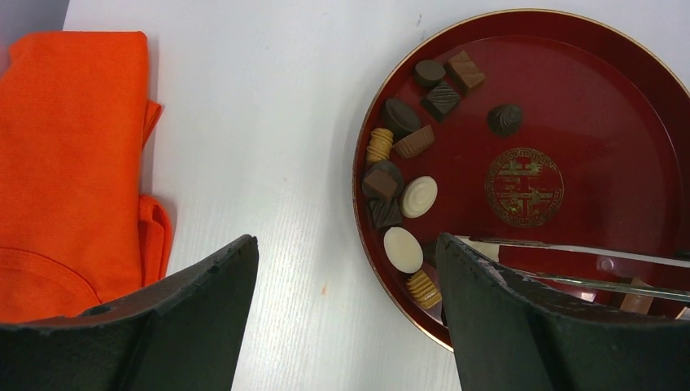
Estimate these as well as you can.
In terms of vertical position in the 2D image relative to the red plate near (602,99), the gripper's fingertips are further down.
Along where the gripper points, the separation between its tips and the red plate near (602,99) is 185 mm.
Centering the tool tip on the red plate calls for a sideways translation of 231 mm right.
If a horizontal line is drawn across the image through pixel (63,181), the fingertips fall below it.
